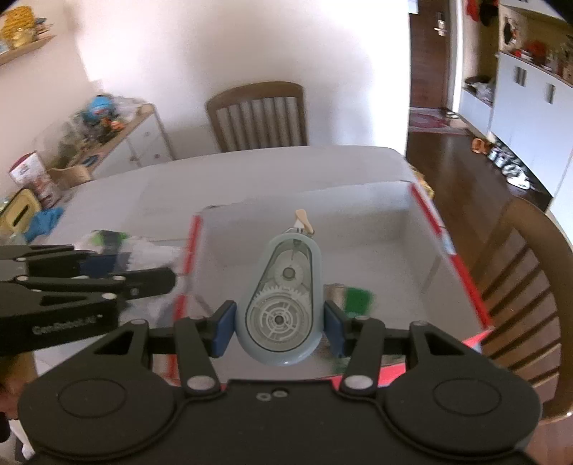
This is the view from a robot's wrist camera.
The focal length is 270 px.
Quick one: depth of pixel (168, 271)?
=> 0.166 m
From the camera, how far is pixel (173, 196)?
=> 0.566 m
which of pixel (246, 23) and pixel (174, 79) does the camera see from farther away
=> pixel (174, 79)
depth from camera for pixel (109, 150)
=> 0.879 m
